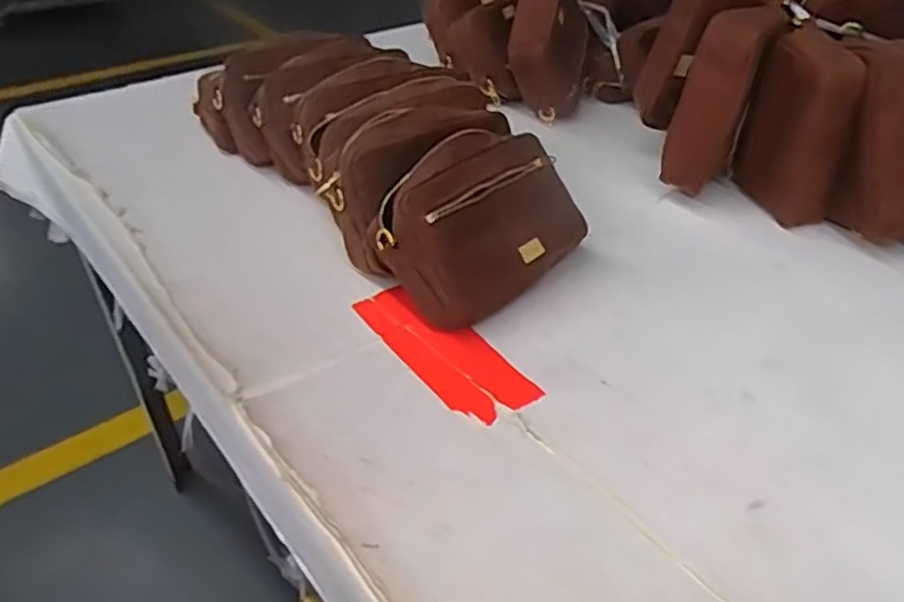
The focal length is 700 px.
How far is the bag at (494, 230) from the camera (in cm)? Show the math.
Opposite edges: (392, 276), (554, 164)
Physical span ~ 17.7 cm
Span in the image = sqrt((554 - 392)**2 + (276 - 164)**2) = 197 px
Distance = focal length * physical span / span in the image = 700 * 17.7 / 197 = 62.9 cm
